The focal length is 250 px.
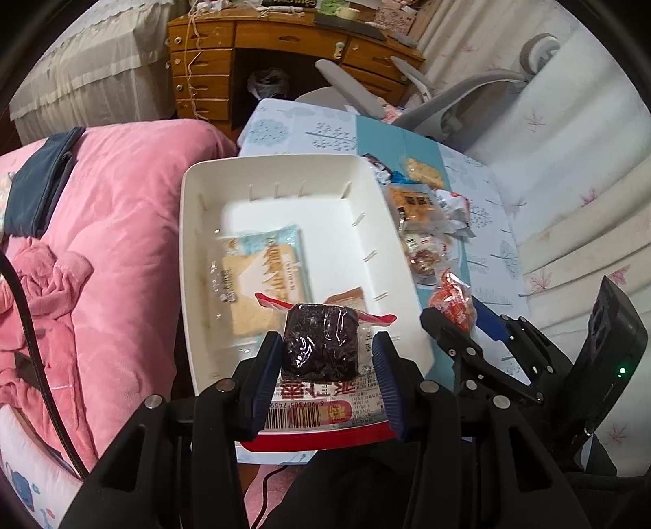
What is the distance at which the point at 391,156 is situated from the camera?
472mm

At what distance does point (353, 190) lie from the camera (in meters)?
0.370

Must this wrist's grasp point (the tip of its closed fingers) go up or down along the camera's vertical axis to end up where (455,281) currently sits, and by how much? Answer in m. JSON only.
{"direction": "up", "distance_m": 0.031}

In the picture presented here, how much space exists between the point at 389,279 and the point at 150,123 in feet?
2.547

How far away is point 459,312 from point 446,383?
0.254 metres

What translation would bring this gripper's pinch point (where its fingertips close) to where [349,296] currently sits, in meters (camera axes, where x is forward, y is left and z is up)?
(0.204, -0.034, 0.008)

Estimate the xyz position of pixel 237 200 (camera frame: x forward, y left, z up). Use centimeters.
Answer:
(34.6, 12.8, 11.3)

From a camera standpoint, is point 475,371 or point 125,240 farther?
point 125,240

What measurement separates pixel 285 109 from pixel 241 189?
266 millimetres

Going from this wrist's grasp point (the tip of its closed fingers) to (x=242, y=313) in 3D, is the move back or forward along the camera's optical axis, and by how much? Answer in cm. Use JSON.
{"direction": "forward", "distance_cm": 14.8}

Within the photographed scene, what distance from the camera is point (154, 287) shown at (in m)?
0.429

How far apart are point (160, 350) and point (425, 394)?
53.7 centimetres

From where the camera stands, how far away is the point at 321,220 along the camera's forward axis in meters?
0.374

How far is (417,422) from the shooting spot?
0.062m

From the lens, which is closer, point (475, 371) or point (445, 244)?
point (475, 371)

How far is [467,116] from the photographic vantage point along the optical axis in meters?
0.627

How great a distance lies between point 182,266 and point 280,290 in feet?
0.395

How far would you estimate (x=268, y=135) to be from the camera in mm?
411

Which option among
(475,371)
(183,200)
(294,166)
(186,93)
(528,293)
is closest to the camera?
(475,371)

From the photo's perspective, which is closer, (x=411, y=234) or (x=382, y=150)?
(x=411, y=234)

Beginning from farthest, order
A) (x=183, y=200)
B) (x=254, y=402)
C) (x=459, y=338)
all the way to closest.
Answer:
(x=183, y=200), (x=459, y=338), (x=254, y=402)

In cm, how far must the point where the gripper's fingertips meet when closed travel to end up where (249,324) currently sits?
17.2

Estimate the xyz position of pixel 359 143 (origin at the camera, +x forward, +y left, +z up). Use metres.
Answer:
(0.460, -0.072, 0.271)

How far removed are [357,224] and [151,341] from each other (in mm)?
452

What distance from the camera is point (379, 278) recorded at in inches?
13.32

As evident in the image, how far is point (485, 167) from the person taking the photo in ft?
1.935

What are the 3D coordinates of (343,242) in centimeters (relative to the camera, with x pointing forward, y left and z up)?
(37.0, -2.8, 5.0)
